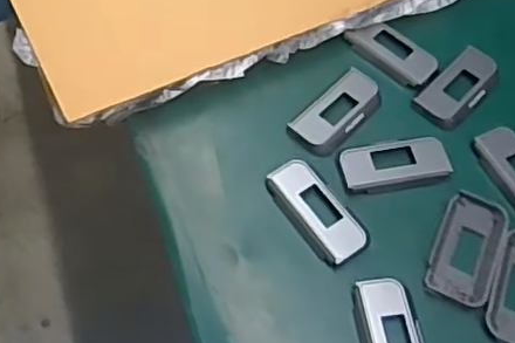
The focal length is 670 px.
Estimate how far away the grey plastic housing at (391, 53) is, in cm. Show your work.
Edge pixels: (353, 29), (427, 83)
Physical size ≈ 7.2 cm
Size in the image = √((427 - 353)² + (83 - 29)²) = 92 px
Depth = focal length × physical size / size in the image = 670 × 7.2 / 92 = 52.4 cm
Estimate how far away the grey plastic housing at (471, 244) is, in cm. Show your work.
Edge pixels: (483, 201), (451, 302)
Physical size ≈ 6.9 cm
Size in the image = √((483 - 451)² + (302 - 201)²) = 106 px
Depth = focal length × physical size / size in the image = 670 × 6.9 / 106 = 43.6 cm
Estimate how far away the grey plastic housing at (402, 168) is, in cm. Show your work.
Edge pixels: (340, 173), (449, 157)
Physical size ≈ 7.6 cm
Size in the image = √((449 - 340)² + (173 - 157)²) = 110 px
Depth = focal length × physical size / size in the image = 670 × 7.6 / 110 = 46.3 cm
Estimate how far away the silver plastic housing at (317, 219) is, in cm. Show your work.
Edge pixels: (281, 166), (354, 257)
Physical size ≈ 7.8 cm
Size in the image = √((354 - 281)² + (257 - 166)²) = 117 px
Depth = focal length × physical size / size in the image = 670 × 7.8 / 117 = 44.7 cm
